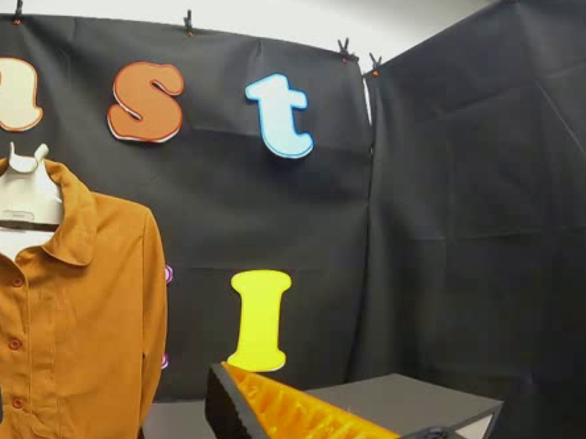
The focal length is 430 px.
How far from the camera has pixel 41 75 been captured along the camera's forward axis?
89.5 centimetres

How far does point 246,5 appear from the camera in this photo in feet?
5.640

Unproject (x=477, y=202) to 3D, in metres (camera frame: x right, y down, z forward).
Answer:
(0.509, -0.039, 1.092)

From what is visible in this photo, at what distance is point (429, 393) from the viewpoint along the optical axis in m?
0.696

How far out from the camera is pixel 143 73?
1.031 metres

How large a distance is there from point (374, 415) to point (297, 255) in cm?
61.7

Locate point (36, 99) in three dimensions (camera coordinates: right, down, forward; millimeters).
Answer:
(-606, -342, 876)

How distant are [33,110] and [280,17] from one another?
1.330 metres

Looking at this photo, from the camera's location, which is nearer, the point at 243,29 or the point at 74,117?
the point at 74,117

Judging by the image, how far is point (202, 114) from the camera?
1091 millimetres

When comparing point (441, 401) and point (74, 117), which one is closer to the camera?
point (441, 401)

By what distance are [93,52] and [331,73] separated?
762 mm

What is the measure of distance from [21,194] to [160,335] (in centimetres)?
31.2

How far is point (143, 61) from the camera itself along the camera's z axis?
104.3 cm

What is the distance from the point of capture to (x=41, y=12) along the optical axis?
3.122ft

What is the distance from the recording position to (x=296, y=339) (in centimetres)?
114.6

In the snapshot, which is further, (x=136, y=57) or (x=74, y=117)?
(x=136, y=57)
